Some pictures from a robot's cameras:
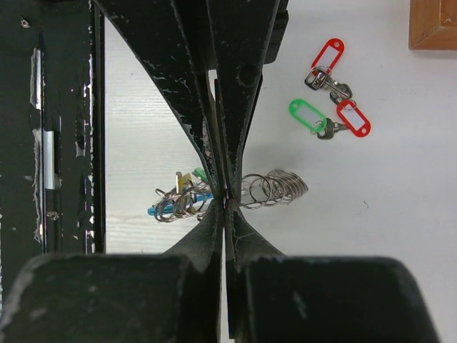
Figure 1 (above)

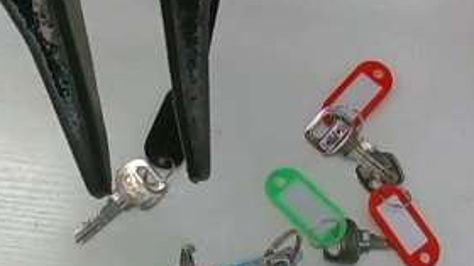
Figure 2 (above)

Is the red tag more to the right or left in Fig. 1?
Right
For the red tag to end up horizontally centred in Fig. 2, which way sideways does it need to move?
Left
